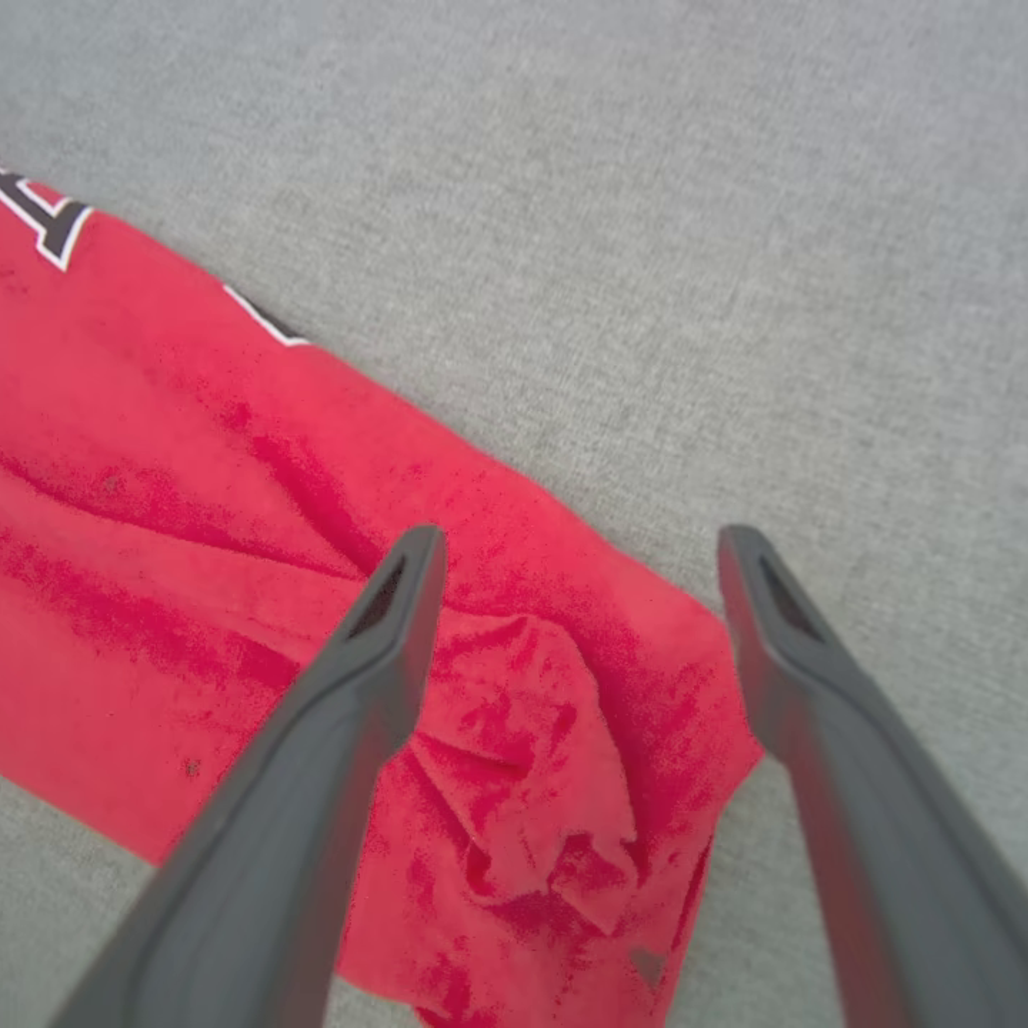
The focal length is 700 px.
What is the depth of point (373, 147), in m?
0.216
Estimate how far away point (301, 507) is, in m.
0.175
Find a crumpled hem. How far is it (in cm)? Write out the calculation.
Location: (517, 773)
Endpoints: (467, 614), (564, 899)
Apparent span = sqrt((564 - 467)^2 + (899 - 614)^2) = 301 px
Actual span ≈ 6.3 cm
Distance = focal length * actual span / apparent span = 700 * 6.3 / 301 = 14.7 cm
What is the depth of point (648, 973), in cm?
14.1
